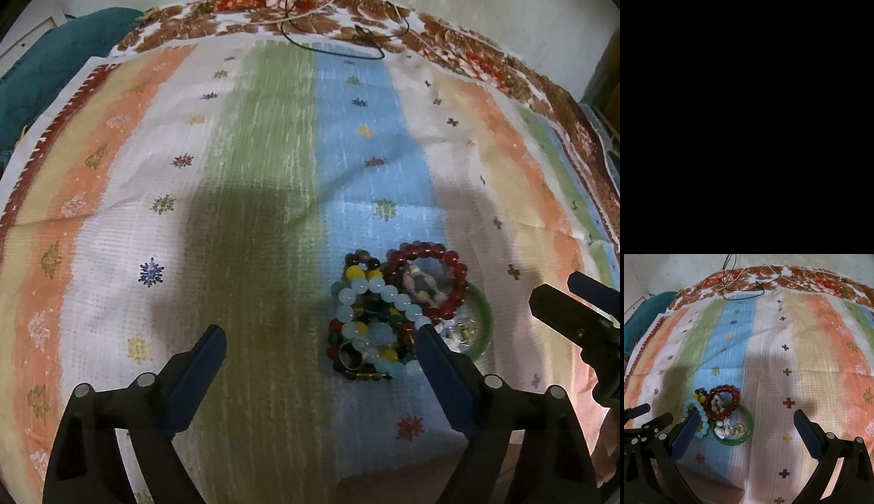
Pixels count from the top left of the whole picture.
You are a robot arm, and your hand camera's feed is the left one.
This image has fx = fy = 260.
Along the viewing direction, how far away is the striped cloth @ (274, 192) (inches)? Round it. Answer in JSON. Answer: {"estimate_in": 8}
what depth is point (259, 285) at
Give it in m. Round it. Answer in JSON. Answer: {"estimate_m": 0.18}
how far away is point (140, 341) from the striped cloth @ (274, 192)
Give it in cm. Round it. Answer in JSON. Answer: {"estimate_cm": 16}
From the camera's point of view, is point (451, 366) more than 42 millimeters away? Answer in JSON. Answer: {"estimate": true}
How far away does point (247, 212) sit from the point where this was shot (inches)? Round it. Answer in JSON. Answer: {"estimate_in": 8}
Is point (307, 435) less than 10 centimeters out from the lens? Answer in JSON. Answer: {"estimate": false}
